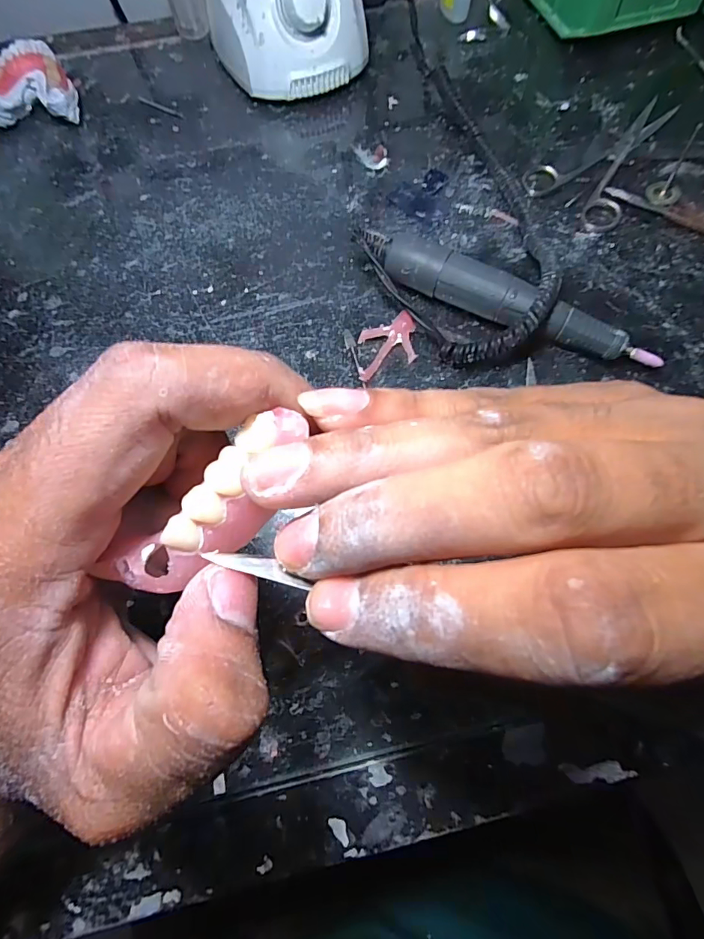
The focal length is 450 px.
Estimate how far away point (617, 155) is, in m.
0.318
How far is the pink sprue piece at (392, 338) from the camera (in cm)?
26.5
